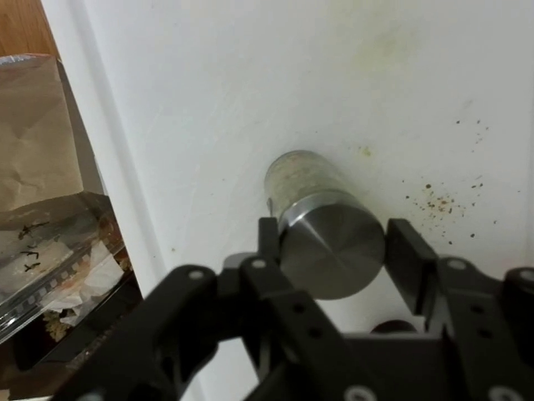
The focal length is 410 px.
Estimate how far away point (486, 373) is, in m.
0.074
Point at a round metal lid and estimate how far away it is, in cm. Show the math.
Location: (332, 240)
Edges: (332, 204), (332, 298)
Apparent size = 298 − 204 = 94 px
Physical size ≈ 3.9 cm
Distance = focal length × physical size ÷ apparent size = 410 × 3.9 ÷ 94 = 17.0 cm
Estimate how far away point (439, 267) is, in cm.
12.3
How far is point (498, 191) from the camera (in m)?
0.266
